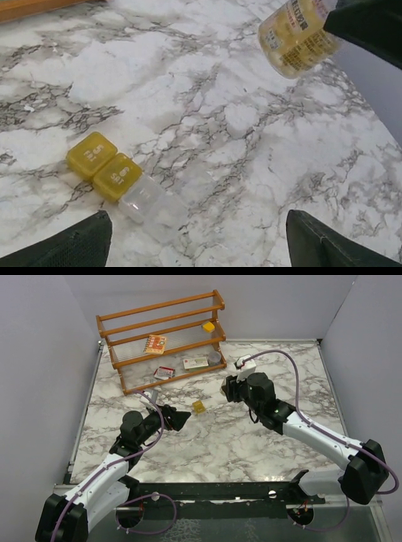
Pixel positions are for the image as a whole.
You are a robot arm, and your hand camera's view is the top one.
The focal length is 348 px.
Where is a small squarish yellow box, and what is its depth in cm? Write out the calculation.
Location: (105, 167)
Edges: (101, 194), (131, 160)
Apparent size = sqrt((131 - 101)^2 + (194 - 160)^2) = 45 px
Physical size ≈ 4.2 cm
Depth = focal length * physical size / apparent size = 348 * 4.2 / 45 = 32.5 cm
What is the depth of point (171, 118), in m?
0.407
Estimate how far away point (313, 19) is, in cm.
22.9
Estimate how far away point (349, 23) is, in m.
0.218
